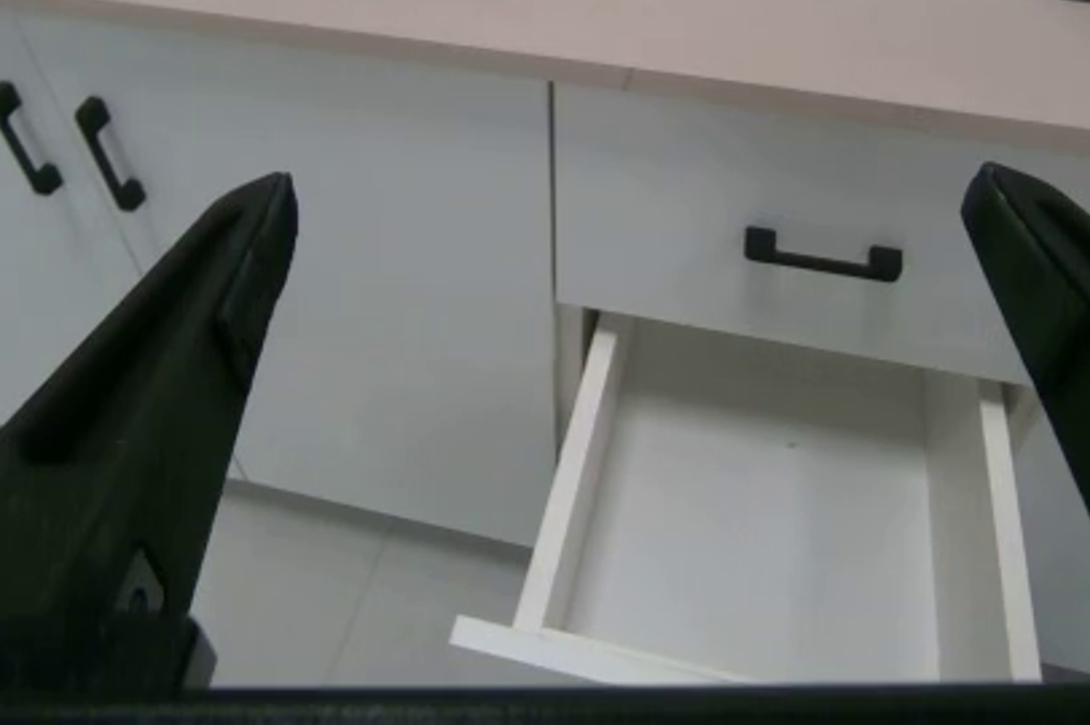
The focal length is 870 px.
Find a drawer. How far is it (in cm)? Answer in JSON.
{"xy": [782, 546], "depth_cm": 73.7}
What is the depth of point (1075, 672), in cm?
92.0
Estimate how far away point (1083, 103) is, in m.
0.486
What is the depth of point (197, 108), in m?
0.621
